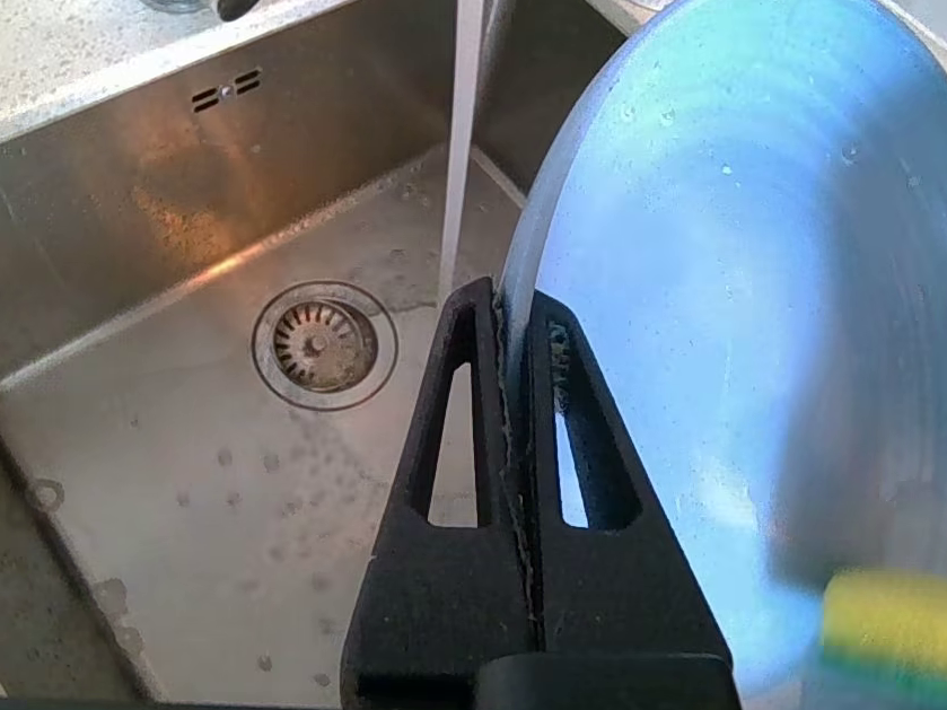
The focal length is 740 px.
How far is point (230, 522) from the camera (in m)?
0.55
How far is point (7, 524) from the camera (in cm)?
45.5
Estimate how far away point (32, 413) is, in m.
0.57
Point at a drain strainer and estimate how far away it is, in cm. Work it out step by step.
Pixel: (323, 339)
Edges: (253, 345), (396, 345)
Apparent size = 396 − 253 = 143 px
True size ≈ 12.0 cm
Distance from the camera = focal length × true size ÷ apparent size = 740 × 12.0 ÷ 143 = 62.1 cm
